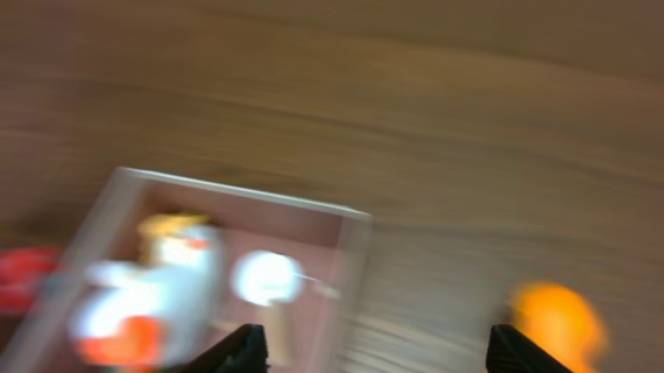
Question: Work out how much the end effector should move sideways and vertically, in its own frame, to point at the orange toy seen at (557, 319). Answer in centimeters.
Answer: right: 13.7 and down: 11.8

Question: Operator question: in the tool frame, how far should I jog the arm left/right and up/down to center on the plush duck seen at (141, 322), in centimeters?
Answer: left: 16.3 and down: 11.3

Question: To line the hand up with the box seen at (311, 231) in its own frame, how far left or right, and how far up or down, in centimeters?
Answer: left: 5.4 and down: 9.0

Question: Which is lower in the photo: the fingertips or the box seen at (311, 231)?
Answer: the fingertips

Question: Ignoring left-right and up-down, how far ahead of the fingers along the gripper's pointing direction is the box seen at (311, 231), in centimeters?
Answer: 23.1

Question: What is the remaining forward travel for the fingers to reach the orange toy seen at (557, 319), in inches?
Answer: 5.8

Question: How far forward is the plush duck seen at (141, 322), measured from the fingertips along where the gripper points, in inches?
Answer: 5.4

